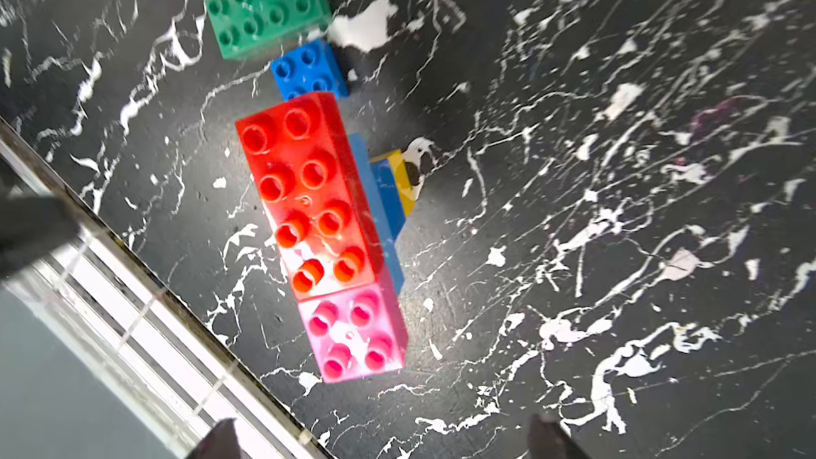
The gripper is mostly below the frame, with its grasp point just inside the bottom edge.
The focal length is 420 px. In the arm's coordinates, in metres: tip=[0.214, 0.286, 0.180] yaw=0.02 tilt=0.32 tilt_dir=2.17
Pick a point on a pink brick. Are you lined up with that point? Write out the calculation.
Pink brick: pixel (352, 320)
Where the gripper would land: (440, 233)
Offset right in the image ≈ -0.023 m
Offset up in the image ≈ 0.000 m
Image right, in the arm's axes = (cos(yaw), sin(yaw)) = (cos(0.02), sin(0.02)) = (1.000, 0.020)
Image up, in the arm's axes = (-sin(yaw), cos(yaw)) = (-0.020, 1.000)
Move = offset right * image right + offset up * image up = -0.023 * (1.000, 0.020) + 0.000 * (-0.020, 1.000) = (-0.023, 0.000) m
New position = tip + move = (0.214, 0.286) + (-0.023, 0.000) = (0.191, 0.286) m
Length of the move = sqrt((-0.023)^2 + 0.000^2) = 0.023 m
Lined up (within 0.02 m)? 0.023 >= 0.02, so no
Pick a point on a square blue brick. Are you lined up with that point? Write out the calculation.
Square blue brick: pixel (306, 69)
Where the gripper would land: (440, 233)
Offset right in the image ≈ -0.075 m
Offset up in the image ≈ 0.089 m
Image right, in the arm's axes = (cos(yaw), sin(yaw)) = (cos(0.02), sin(0.02)) = (1.000, 0.020)
Image up, in the arm's axes = (-sin(yaw), cos(yaw)) = (-0.020, 1.000)
Move = offset right * image right + offset up * image up = -0.075 * (1.000, 0.020) + 0.089 * (-0.020, 1.000) = (-0.077, 0.087) m
New position = tip + move = (0.214, 0.286) + (-0.077, 0.087) = (0.137, 0.373) m
Length of the move = sqrt((-0.077)^2 + 0.087^2) = 0.116 m
Lined up (within 0.02 m)? 0.116 >= 0.02, so no
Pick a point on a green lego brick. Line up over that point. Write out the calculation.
Green lego brick: pixel (273, 6)
Where the gripper would land: (440, 233)
Offset right in the image ≈ -0.091 m
Offset up in the image ≈ 0.119 m
Image right, in the arm's axes = (cos(yaw), sin(yaw)) = (cos(0.02), sin(0.02)) = (1.000, 0.020)
Image up, in the arm's axes = (-sin(yaw), cos(yaw)) = (-0.020, 1.000)
Move = offset right * image right + offset up * image up = -0.091 * (1.000, 0.020) + 0.119 * (-0.020, 1.000) = (-0.093, 0.117) m
New position = tip + move = (0.214, 0.286) + (-0.093, 0.117) = (0.121, 0.403) m
Length of the move = sqrt((-0.093)^2 + 0.117^2) = 0.149 m
Lined up already (within 0.02 m)? 0.149 >= 0.02, so no
